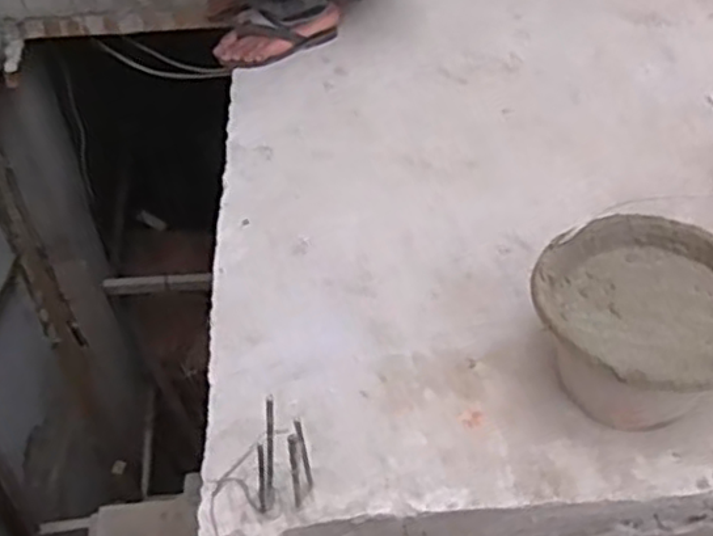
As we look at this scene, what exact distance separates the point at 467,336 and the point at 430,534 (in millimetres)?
267

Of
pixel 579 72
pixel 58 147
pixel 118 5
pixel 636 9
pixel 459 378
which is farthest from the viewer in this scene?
pixel 58 147

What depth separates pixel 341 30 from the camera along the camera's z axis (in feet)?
5.330

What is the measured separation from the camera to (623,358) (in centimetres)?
84.9

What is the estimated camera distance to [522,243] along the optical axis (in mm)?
1149

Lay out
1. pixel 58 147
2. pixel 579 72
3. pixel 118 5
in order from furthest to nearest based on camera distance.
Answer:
pixel 58 147
pixel 118 5
pixel 579 72

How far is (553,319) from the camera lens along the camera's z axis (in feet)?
2.856

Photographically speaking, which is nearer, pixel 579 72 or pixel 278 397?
pixel 278 397

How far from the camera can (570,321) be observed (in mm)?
880

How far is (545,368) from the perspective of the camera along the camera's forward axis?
0.986 m

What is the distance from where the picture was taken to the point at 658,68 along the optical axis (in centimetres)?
148.2

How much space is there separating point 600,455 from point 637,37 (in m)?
0.951

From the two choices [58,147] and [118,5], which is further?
[58,147]

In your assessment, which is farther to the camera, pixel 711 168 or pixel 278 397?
pixel 711 168

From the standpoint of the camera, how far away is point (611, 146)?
132.9 cm

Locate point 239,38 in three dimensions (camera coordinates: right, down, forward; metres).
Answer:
(-0.218, -0.425, 1.529)

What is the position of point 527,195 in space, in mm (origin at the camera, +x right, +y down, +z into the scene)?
(262, -109, 1231)

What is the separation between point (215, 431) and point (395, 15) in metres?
1.027

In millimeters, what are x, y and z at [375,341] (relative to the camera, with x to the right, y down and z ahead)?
(25, 97, 1051)

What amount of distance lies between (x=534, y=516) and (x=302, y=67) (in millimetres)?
952

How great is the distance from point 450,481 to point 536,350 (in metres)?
0.216

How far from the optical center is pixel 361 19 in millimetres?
1659

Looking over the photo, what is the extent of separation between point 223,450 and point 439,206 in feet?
1.642
